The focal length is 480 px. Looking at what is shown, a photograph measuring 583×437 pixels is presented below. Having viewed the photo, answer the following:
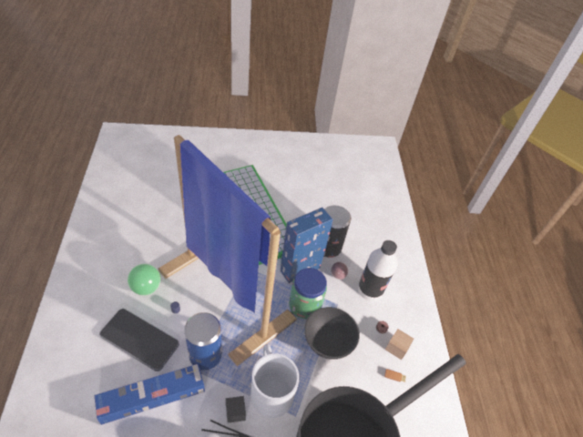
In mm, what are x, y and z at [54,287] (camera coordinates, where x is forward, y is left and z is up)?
(1006, 513, -149)

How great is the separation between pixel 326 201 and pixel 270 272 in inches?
19.55

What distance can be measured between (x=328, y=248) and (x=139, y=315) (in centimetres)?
43.9

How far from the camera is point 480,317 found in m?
1.940

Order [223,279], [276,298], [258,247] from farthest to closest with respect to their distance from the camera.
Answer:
[276,298] > [223,279] > [258,247]

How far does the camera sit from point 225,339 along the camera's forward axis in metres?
0.972

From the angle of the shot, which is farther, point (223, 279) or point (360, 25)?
point (360, 25)

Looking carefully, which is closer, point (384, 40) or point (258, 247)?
point (258, 247)

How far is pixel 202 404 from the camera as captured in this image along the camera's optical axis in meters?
0.885

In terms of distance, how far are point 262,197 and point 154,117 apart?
1.545 metres

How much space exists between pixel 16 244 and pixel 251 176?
4.161 ft

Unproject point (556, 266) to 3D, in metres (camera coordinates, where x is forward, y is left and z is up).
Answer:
(2.142, -1.159, -0.210)

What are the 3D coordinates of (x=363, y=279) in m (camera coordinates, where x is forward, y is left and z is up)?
(1.031, -0.155, -0.130)

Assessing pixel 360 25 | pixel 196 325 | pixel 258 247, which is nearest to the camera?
pixel 258 247

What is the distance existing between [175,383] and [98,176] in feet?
2.022

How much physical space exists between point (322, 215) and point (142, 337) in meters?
0.439

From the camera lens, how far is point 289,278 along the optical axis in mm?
1055

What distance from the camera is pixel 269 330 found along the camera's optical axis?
98.0 cm

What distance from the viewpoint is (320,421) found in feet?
2.906

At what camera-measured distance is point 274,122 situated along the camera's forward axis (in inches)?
101.75

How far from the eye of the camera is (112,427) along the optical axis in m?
0.843

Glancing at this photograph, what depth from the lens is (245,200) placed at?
0.723m
